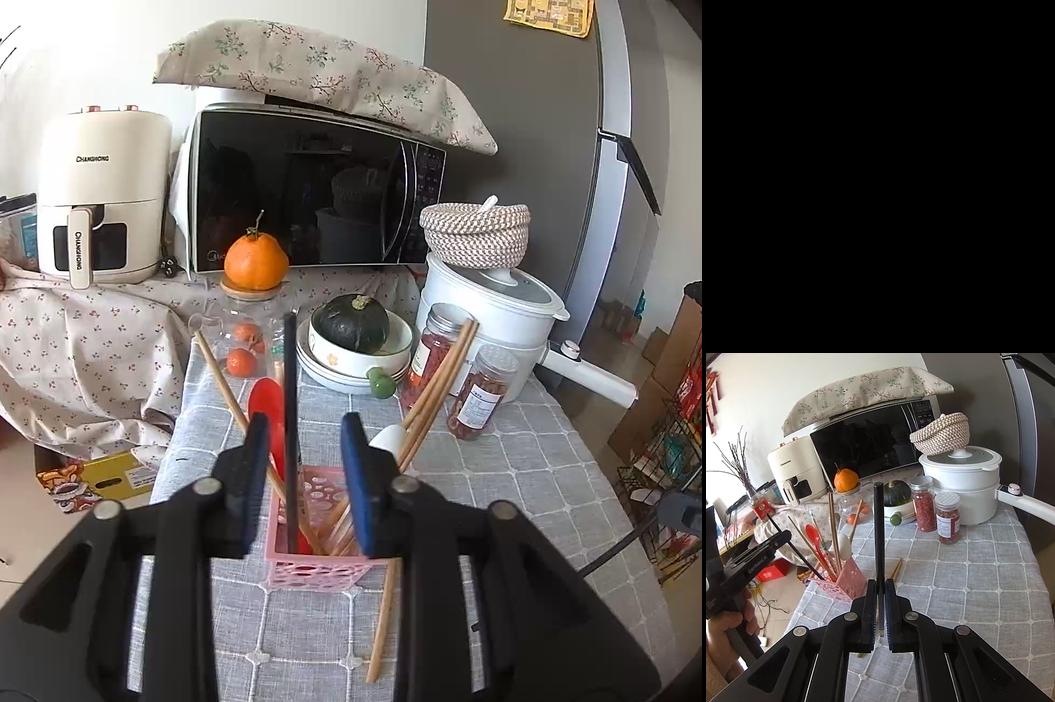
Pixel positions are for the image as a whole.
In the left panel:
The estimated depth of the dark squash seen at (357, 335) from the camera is 0.435 meters.
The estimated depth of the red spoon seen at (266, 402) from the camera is 0.190 meters.
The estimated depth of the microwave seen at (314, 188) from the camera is 0.463 meters.
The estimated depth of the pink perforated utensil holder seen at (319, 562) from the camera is 0.170 meters.
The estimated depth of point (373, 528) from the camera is 0.072 meters.
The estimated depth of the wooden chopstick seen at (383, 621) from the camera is 0.206 meters.
